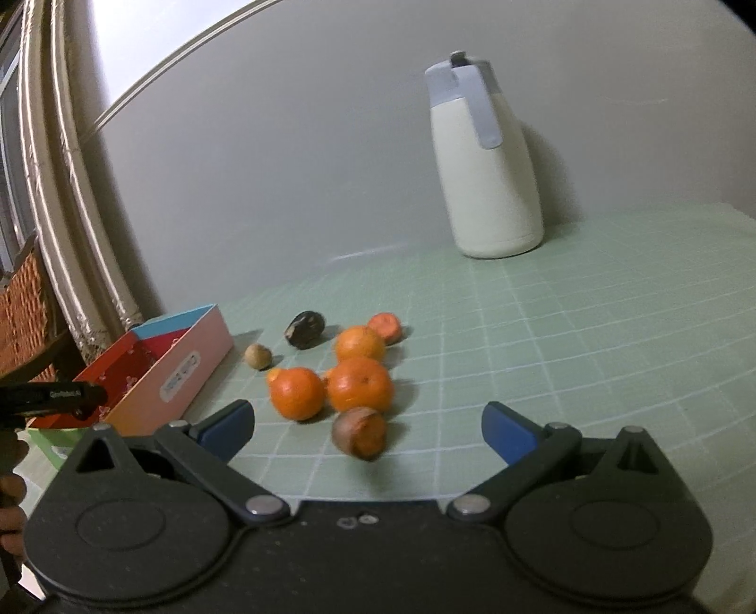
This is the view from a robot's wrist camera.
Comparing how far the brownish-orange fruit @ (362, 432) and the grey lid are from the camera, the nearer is the brownish-orange fruit.
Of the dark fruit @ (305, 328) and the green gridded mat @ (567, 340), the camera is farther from the dark fruit.
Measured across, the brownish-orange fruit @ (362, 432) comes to 3.2 centimeters.
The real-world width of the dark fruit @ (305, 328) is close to 3.4 centimeters.
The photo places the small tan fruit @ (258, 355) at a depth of 33.4 centimeters.
